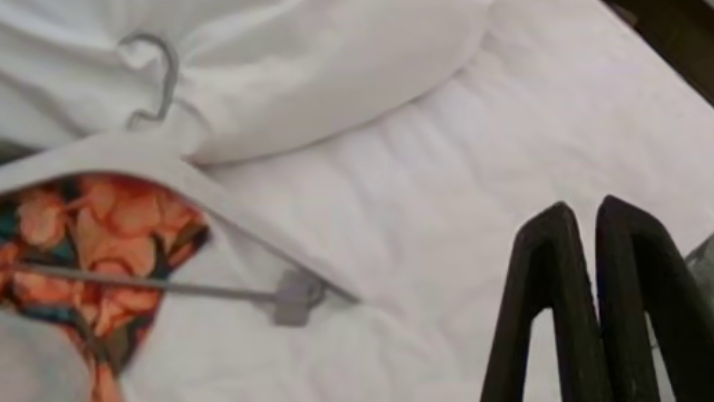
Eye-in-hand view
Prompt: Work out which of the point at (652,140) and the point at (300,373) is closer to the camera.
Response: The point at (300,373).

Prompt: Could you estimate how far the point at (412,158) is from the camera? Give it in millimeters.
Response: 954 mm.

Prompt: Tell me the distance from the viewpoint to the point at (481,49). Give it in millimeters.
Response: 1089 mm.

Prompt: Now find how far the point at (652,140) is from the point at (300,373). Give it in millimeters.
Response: 479 mm.

